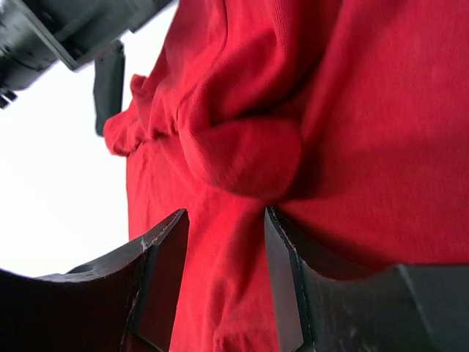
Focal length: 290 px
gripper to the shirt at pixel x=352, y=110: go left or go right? Right.
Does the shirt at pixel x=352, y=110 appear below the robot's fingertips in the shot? No.
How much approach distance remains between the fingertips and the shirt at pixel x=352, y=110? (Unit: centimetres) 1.2 cm.
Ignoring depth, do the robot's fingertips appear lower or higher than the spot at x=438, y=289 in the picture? Higher.
